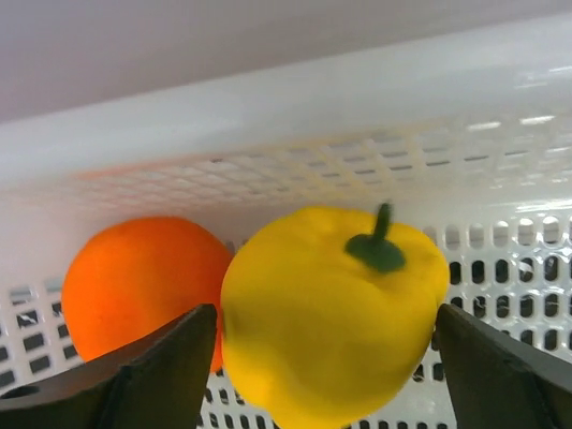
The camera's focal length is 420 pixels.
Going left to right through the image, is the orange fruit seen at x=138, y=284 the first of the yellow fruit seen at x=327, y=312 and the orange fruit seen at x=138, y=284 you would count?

yes

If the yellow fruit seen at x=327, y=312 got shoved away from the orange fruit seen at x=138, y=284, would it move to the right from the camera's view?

yes

